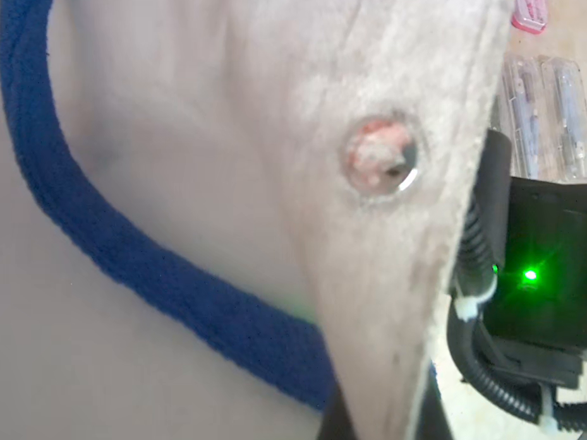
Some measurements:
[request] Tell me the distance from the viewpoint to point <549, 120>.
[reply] 41.6 cm.
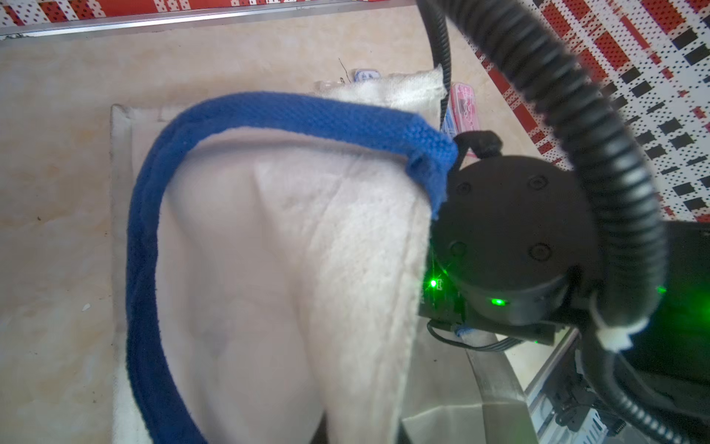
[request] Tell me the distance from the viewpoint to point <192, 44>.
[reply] 38.4 cm.
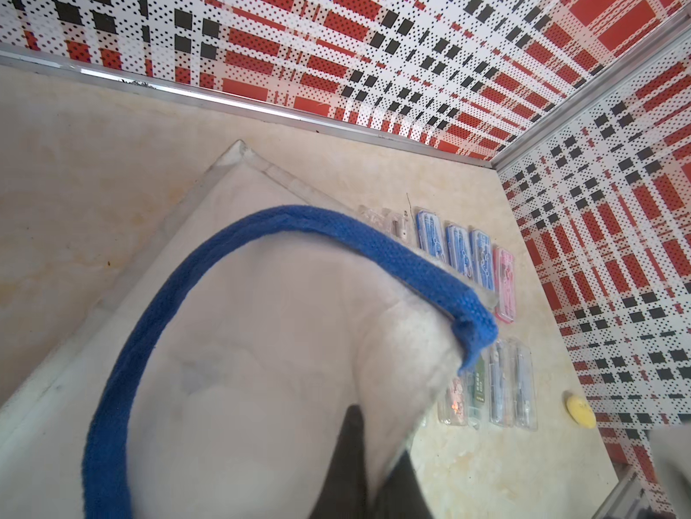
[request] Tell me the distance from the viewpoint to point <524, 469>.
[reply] 46.4 cm.
